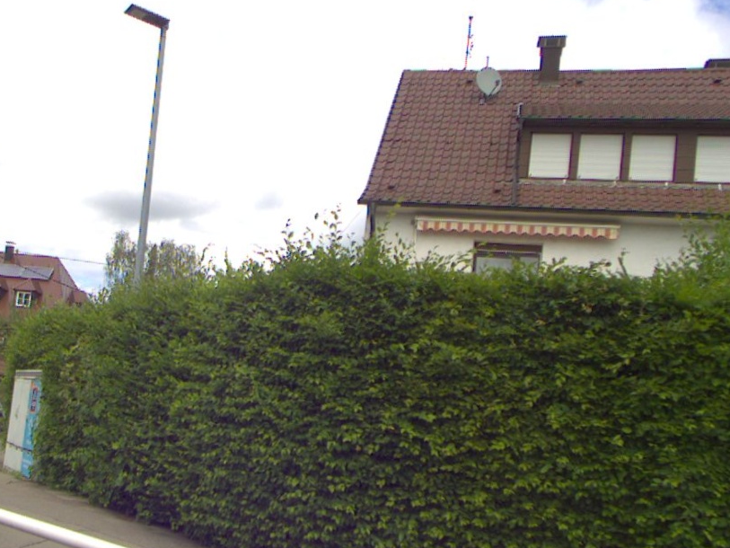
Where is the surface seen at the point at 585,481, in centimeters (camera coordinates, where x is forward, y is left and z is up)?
(651, -151, -141)

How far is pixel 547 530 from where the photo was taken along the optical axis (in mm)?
6585

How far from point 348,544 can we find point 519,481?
4.41ft

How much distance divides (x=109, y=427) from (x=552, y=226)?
1210 cm

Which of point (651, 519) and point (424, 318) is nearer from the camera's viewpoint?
point (651, 519)

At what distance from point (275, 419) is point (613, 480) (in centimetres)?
252

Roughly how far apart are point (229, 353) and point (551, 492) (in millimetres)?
2910

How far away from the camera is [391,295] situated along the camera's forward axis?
715cm

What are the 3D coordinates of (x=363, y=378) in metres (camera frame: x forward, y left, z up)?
(7.00, 0.02, -0.78)

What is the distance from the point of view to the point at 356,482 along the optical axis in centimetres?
677

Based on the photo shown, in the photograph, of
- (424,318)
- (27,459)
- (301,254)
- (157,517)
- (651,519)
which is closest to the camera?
(651,519)

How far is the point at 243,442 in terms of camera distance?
287 inches

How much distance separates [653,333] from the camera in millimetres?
6693

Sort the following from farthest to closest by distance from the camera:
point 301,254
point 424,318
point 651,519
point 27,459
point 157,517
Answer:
point 27,459, point 157,517, point 301,254, point 424,318, point 651,519

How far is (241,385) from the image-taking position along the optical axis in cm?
752

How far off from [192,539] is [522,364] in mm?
3659

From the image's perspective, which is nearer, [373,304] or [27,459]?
[373,304]

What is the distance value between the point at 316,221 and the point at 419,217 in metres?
12.4

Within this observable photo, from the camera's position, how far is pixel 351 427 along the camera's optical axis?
22.6 feet

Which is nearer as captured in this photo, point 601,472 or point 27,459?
point 601,472

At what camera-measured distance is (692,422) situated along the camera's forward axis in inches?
250

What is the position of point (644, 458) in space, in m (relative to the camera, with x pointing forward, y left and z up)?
(6.34, -1.82, -1.20)

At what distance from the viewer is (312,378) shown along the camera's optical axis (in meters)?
7.14
